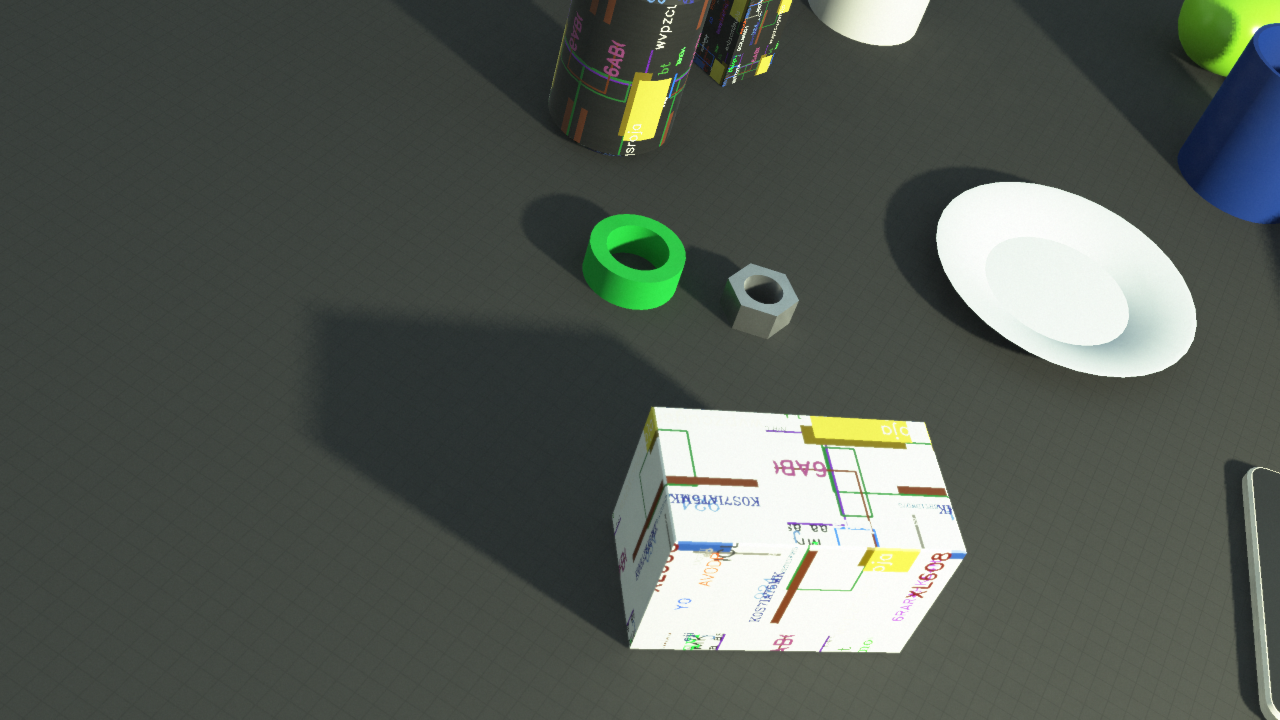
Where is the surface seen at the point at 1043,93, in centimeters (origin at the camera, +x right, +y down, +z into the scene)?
(26.0, -17.2, 94.2)

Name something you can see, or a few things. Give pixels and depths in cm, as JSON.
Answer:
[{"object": "nut", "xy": [763, 291], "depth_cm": 74.1}, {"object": "plate", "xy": [1066, 279], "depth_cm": 81.0}]

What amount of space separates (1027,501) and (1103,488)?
4.6cm

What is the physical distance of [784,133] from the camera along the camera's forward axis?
2.782ft

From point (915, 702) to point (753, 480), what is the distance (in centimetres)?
12.4

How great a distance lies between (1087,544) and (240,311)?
1.332 ft

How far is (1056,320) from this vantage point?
2.572 feet

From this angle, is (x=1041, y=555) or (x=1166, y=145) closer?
(x=1041, y=555)

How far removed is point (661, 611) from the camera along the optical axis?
0.569 m

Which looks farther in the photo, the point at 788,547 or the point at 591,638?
the point at 591,638

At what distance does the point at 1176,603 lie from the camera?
67.3cm

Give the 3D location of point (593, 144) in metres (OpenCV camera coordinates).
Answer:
(-0.025, -0.116, 0.786)

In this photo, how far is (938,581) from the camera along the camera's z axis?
1.895ft

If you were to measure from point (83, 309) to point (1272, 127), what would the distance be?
660 mm

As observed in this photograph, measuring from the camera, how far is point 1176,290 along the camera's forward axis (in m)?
0.808

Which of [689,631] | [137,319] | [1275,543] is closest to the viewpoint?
[689,631]

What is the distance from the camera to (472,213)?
741 millimetres

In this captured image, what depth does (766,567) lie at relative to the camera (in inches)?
21.84
